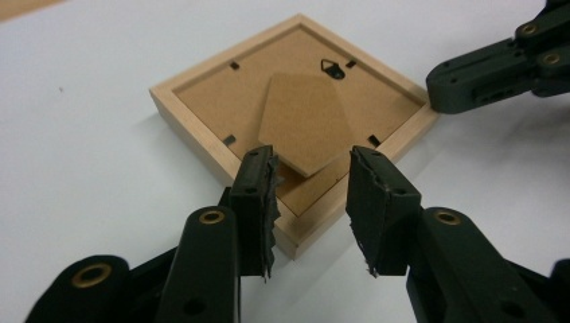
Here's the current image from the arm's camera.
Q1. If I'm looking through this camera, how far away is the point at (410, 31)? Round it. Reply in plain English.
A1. The distance from the camera to the point at (410, 31) is 0.26 metres.

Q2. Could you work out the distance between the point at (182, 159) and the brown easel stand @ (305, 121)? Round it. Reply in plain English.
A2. The Euclidean distance from the point at (182, 159) to the brown easel stand @ (305, 121) measures 0.08 metres.

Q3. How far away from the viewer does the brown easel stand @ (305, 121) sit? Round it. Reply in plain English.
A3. From the lens, the brown easel stand @ (305, 121) is about 0.15 metres away.

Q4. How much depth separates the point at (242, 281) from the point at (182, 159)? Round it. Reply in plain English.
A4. How much farther the point at (182, 159) is than the point at (242, 281) from the camera: 0.04 metres.

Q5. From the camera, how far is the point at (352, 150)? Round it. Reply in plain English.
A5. From the lens, the point at (352, 150) is about 0.10 metres away.

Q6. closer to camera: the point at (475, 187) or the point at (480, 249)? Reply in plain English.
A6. Between the point at (475, 187) and the point at (480, 249), the one that comes first in depth is the point at (480, 249).

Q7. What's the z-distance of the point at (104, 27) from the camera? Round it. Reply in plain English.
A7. Measured from the camera, the point at (104, 27) is 0.25 metres away.

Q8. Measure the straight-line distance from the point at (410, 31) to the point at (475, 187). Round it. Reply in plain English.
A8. The distance of the point at (410, 31) from the point at (475, 187) is about 0.16 metres.

